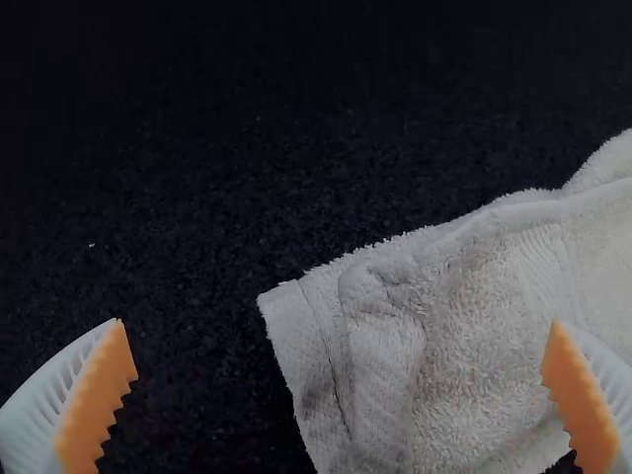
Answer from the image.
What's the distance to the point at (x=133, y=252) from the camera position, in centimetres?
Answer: 18.7 cm
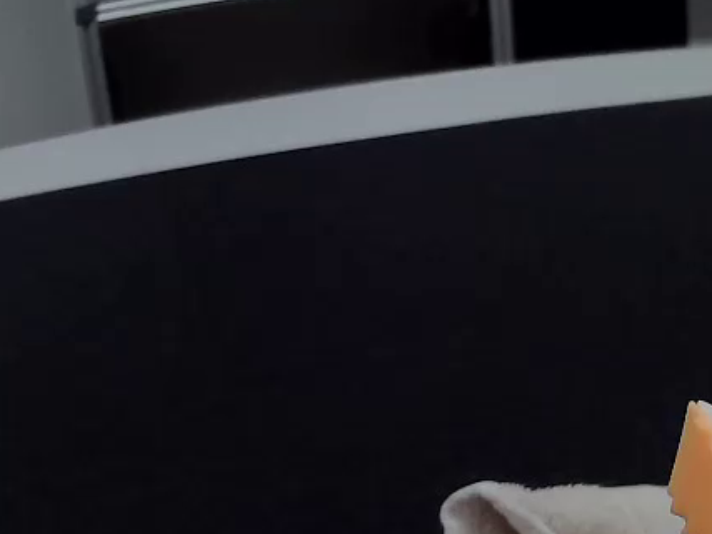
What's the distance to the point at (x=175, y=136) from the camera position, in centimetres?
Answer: 98.2 cm
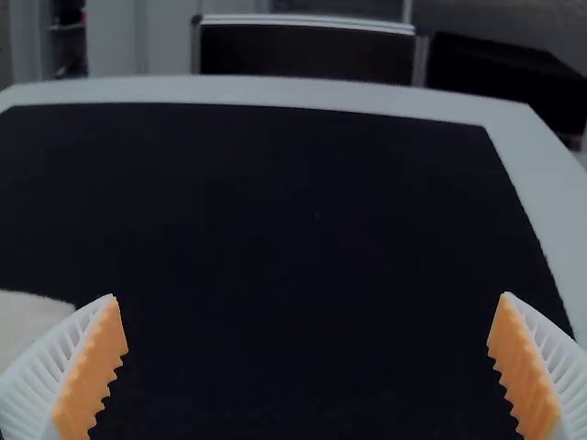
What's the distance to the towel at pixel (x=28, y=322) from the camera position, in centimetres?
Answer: 33.6 cm
